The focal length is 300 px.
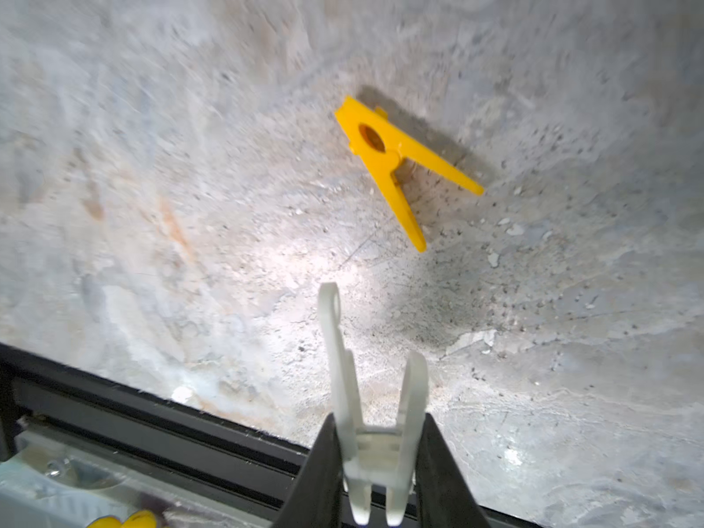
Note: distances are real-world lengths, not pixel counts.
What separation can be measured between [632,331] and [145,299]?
0.738 feet

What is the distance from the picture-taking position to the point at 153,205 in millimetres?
146

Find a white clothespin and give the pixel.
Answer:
(337, 346)

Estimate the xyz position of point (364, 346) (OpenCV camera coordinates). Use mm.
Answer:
(7, 36, 139)

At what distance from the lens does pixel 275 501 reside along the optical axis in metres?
0.18

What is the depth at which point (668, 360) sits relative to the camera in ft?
0.36

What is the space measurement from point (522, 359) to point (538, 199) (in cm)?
6.3

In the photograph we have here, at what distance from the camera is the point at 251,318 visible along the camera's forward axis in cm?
15.0

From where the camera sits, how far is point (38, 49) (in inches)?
5.44

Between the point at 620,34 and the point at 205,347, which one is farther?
the point at 205,347

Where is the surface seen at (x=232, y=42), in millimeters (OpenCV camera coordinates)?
(-46, -80, 118)

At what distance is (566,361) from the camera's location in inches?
4.71

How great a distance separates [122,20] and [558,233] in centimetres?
19.0

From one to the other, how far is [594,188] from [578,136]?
19mm

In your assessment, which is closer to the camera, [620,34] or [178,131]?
[620,34]

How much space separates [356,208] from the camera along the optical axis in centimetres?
12.4

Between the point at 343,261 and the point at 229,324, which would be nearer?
the point at 343,261

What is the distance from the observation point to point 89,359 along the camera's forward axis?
186mm
